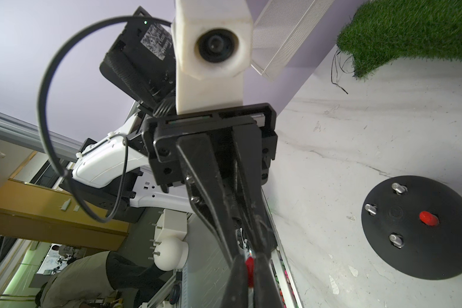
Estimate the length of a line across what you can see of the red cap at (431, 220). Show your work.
Physical span ≈ 2.2 cm
Edges: (419, 213), (438, 224)
Span in the image = sqrt((438 - 419)^2 + (224 - 213)^2) = 22 px
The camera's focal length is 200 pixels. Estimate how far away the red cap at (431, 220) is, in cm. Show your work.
Distance from the camera = focal length * physical span / span in the image = 200 * 2.2 / 22 = 20.0 cm
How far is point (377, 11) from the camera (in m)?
0.462
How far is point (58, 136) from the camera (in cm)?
64.9
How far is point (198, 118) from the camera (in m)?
0.151
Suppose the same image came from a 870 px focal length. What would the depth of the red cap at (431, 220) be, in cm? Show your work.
Distance from the camera = focal length * physical span / span in the image = 870 * 2.2 / 22 = 87.0 cm
